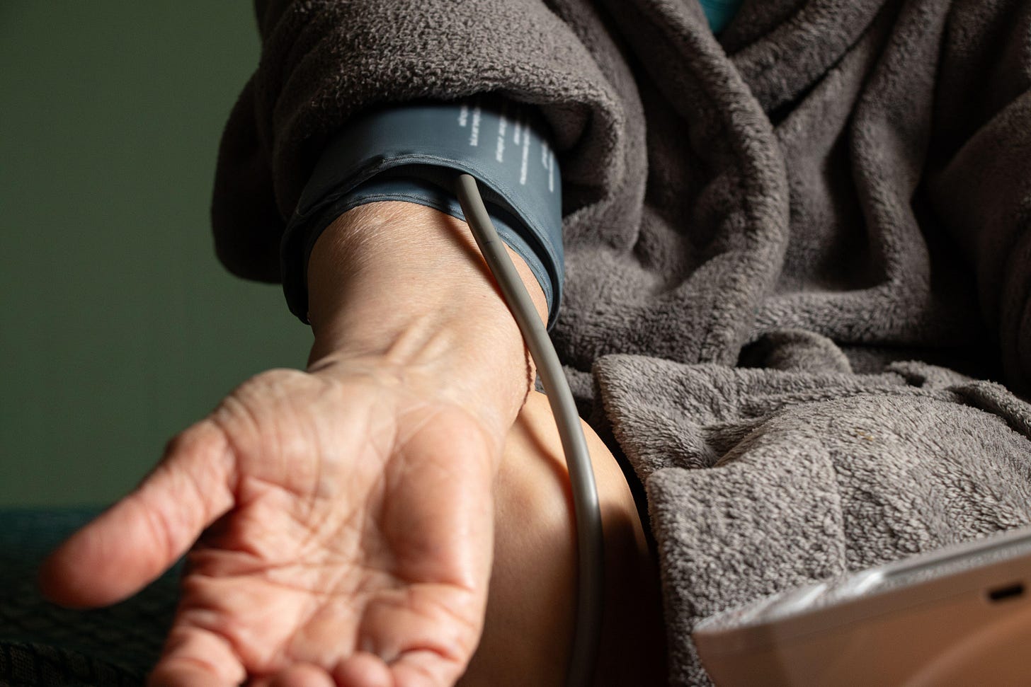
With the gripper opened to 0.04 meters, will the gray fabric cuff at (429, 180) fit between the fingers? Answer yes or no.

no

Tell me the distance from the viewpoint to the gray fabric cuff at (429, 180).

0.440 meters

